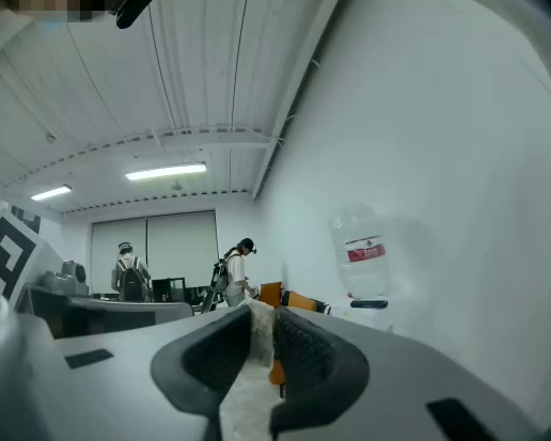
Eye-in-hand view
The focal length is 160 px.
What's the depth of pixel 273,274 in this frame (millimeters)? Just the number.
2971
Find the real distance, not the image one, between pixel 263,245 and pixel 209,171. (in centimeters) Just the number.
188
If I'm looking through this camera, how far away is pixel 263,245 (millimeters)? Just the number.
3529
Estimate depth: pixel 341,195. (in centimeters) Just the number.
119
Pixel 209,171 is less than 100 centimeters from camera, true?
no
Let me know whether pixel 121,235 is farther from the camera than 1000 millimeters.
yes
